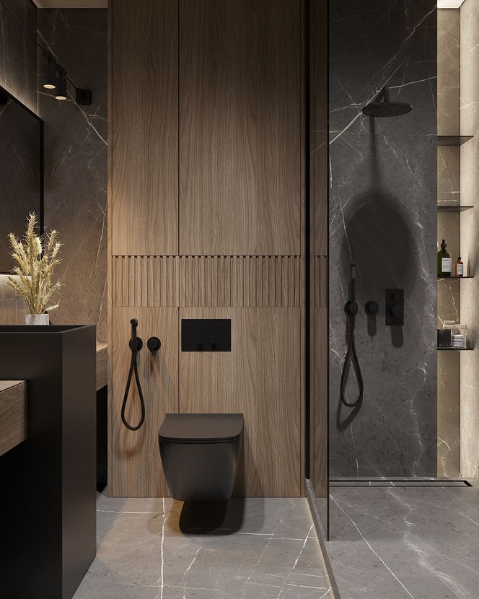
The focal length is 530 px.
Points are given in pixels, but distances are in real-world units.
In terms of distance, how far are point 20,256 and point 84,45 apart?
129 cm

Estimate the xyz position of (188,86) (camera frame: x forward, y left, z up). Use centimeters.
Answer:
(256, 25, 104)

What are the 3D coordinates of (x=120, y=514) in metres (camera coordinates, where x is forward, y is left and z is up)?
(2.44, 0.54, -0.98)

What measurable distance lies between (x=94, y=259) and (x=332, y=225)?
4.29ft

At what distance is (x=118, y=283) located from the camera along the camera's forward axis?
2.61m

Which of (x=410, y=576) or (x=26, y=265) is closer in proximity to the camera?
(x=410, y=576)

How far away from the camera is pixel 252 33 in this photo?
8.38ft

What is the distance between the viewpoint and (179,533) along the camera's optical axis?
224 cm

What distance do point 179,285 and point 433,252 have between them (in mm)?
1319

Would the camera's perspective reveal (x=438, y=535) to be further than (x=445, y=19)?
No

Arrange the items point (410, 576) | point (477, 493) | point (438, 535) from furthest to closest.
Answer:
point (477, 493)
point (438, 535)
point (410, 576)

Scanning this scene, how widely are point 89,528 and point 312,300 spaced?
4.34ft

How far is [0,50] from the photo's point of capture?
7.94 feet

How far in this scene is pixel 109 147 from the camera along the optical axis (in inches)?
102

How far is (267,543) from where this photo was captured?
2.14 metres

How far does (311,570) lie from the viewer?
1928 millimetres

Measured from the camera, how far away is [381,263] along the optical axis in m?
2.74

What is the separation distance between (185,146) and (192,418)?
1309mm

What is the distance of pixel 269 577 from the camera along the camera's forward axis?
1.88 m

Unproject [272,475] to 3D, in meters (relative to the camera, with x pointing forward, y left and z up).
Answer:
(2.60, -0.16, -0.86)

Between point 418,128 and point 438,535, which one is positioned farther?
point 418,128

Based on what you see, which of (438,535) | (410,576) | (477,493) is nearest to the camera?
(410,576)

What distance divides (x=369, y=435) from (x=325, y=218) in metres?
1.30
